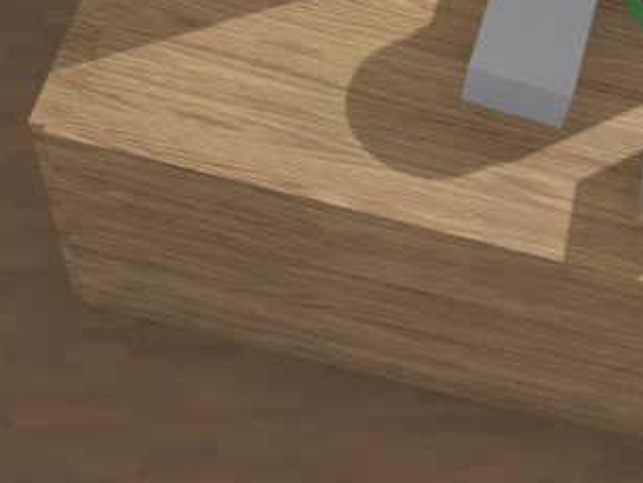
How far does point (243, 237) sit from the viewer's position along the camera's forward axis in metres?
0.66

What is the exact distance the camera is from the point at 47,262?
788mm

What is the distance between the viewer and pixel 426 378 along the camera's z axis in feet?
2.46

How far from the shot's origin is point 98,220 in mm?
679

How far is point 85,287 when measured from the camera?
75.6 centimetres

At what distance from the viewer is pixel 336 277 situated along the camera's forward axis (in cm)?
66.8

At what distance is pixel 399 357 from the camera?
73.3 cm

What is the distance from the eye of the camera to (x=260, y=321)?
737mm
